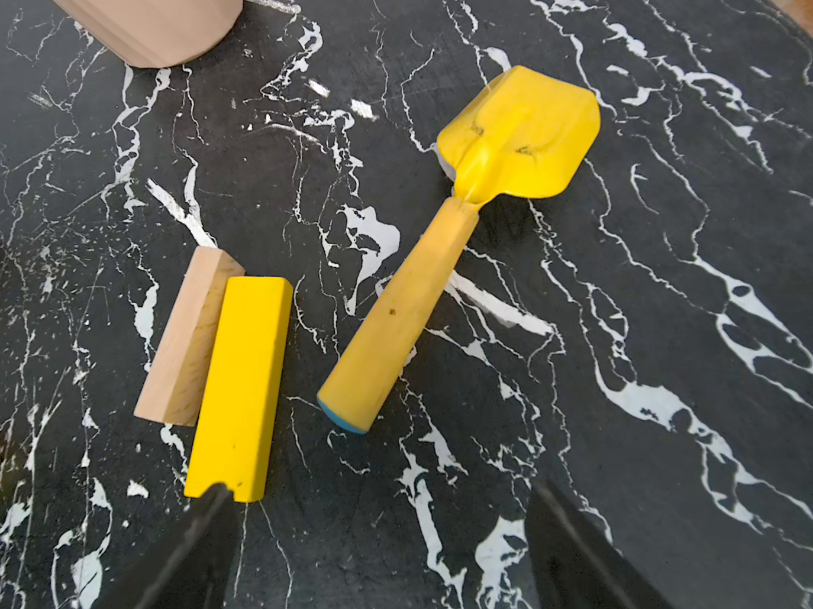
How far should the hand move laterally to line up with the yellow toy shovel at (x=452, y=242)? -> Right 28 millimeters
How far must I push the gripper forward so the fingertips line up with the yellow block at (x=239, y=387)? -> 72 millimeters
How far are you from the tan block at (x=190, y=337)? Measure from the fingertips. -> 121 millimeters
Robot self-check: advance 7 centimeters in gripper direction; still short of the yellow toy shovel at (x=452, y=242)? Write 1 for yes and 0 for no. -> 1
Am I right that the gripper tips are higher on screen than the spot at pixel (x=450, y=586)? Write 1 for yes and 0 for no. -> 1
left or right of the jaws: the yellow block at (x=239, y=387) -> Left
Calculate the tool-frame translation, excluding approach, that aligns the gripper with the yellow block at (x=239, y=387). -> Left 64 millimeters and down 31 millimeters
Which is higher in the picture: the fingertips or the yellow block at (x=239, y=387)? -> The yellow block at (x=239, y=387)
